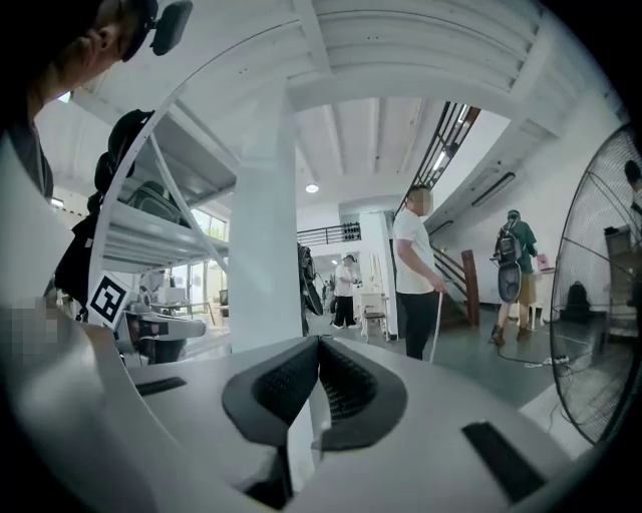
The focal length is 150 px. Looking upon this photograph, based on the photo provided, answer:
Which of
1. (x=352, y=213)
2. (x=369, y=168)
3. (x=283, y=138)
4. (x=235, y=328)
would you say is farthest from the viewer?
(x=352, y=213)

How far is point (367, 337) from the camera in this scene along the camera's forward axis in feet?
7.333

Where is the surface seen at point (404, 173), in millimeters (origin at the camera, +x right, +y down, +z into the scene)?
(4008, -4122, 6201)

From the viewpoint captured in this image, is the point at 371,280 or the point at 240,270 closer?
the point at 240,270

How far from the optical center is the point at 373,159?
17.785 ft

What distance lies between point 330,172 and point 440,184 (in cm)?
518.5

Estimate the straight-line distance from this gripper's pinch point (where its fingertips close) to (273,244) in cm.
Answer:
47.0

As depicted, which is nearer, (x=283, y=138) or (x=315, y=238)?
(x=283, y=138)

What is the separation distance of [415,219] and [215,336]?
1413 millimetres

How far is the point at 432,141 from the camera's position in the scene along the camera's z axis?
230.8cm

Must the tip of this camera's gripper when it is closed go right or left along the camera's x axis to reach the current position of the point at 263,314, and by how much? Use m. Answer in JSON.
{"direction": "left", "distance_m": 0.200}

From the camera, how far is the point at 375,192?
6299 mm

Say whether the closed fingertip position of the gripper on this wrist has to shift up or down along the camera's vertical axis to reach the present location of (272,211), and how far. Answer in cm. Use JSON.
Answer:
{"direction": "up", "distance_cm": 23.3}

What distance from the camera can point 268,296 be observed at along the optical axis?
0.500 meters

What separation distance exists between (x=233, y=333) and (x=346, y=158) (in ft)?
22.969

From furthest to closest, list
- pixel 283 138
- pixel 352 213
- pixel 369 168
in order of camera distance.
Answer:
pixel 352 213 → pixel 369 168 → pixel 283 138

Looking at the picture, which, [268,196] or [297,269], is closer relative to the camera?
[268,196]

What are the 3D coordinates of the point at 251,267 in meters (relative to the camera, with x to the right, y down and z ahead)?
(-0.262, 0.031, 0.529)

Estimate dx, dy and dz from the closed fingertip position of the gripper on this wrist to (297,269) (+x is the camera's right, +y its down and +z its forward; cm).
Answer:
(-11.4, -0.2, 62.5)

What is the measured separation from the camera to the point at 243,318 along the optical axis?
1.661 ft

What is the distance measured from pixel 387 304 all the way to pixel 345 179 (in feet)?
20.441

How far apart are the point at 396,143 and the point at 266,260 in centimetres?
693.9

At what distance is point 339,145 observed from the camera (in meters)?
4.940

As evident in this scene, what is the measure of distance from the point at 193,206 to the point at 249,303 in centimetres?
96.5

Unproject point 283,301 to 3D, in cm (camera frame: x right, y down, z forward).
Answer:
(-14.9, 16.4, 56.2)

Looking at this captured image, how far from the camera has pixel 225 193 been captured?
32.26 inches

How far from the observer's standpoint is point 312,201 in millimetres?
6710
